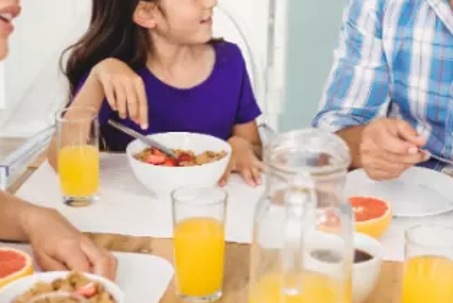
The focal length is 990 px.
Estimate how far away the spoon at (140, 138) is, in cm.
176.9
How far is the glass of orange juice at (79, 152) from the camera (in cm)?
165.4
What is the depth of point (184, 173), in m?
1.72
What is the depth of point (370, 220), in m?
1.51
